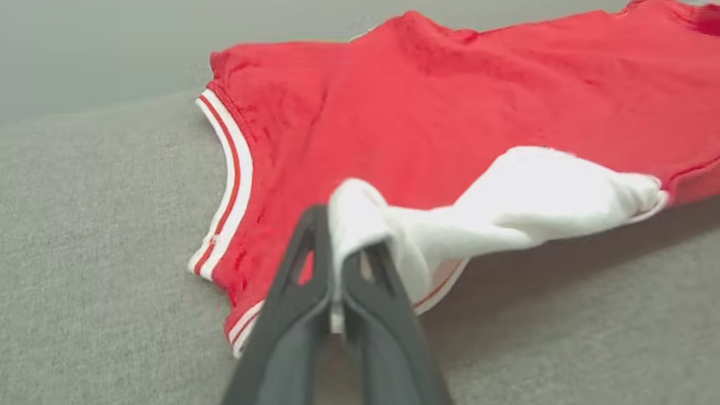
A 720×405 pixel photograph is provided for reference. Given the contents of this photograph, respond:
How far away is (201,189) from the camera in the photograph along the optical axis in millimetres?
286

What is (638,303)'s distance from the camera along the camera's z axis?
0.768 feet

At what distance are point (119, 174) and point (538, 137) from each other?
10.15 inches

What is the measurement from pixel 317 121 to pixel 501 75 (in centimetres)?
14.6

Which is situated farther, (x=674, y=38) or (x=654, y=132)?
(x=674, y=38)

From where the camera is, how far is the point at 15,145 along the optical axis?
1.099 feet

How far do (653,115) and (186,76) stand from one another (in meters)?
0.508

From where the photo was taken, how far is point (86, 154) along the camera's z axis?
31.9 cm

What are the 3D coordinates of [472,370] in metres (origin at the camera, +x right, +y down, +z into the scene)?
(0.046, 0.068, 0.210)

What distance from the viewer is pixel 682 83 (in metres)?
0.329

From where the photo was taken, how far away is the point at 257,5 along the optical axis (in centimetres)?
57.8

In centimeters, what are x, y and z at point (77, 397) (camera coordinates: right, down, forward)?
(-11.6, 8.0, 19.7)

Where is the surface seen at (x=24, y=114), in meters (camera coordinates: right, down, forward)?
(-0.420, -0.111, 0.587)

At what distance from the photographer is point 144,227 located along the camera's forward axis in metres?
0.264

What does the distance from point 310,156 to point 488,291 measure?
0.124 m

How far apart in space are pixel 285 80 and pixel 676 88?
0.252m

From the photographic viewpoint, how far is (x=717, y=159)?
0.266 meters

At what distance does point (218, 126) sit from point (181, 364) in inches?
6.50

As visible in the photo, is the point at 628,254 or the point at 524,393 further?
the point at 628,254

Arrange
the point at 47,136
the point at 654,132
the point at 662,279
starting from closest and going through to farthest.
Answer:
the point at 662,279, the point at 654,132, the point at 47,136

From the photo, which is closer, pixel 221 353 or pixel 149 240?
pixel 221 353

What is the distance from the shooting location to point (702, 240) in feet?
0.856

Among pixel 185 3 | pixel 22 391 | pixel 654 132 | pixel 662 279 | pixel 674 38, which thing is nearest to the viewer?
pixel 22 391
